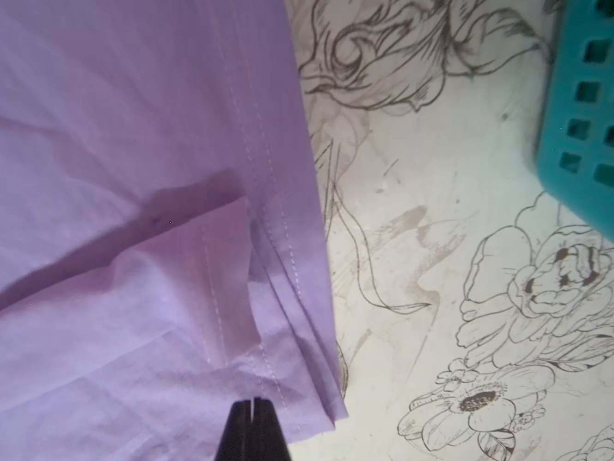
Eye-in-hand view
Depth estimate for the point at (167, 101), please.
1: 1in
2: 2in
3: 6in
4: 4in
4
Am I right that the point at (303, 361) is closer to the camera than the point at (367, 67), or not?
1: Yes
2: No
2
Which one's nearer, the point at (217, 7) or the point at (460, 234)?
1: the point at (460, 234)
2: the point at (217, 7)
2
How far away does the point at (109, 227) sit from the point where this was shot?
1: 6in
2: 3in
3: 4in
4: 8in
3
camera to the point at (255, 94) distance pls
1: 7in
2: 4in
2
The point at (367, 67) from the point at (217, 7), distance?
1: 2in
2: 3in
1
